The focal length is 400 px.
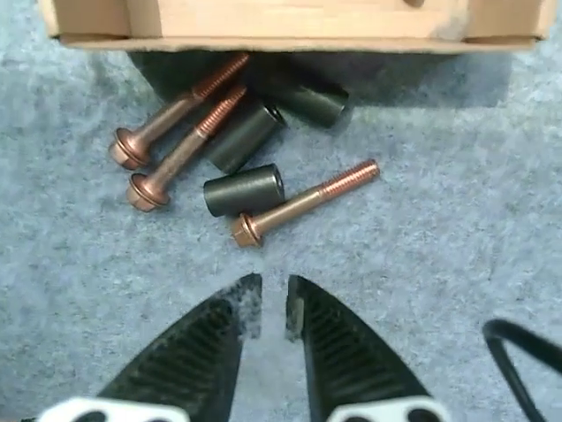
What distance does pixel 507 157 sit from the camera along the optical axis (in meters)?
0.183

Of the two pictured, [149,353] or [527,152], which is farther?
[527,152]

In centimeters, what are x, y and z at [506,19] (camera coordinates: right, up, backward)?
(7.5, 6.4, -13.1)

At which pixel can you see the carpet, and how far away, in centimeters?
(439, 228), 19.8 centimeters

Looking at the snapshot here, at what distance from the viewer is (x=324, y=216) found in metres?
0.197

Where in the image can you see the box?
(290,39)

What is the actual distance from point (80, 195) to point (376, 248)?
14.9 cm

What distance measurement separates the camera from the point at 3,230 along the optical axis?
20.6cm

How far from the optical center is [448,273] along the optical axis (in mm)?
208

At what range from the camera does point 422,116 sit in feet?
0.580

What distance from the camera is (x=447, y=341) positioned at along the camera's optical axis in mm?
225

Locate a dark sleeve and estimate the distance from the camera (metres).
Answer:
(245, 190), 0.178 metres

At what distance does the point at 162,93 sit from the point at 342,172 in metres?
0.088

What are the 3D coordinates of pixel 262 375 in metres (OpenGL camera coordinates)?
(-0.011, -0.099, -0.240)

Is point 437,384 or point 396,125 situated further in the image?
point 437,384

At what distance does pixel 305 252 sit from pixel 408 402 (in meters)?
0.132

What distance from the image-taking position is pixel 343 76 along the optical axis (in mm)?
172

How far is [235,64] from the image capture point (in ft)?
0.542

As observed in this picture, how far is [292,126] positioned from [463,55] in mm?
78
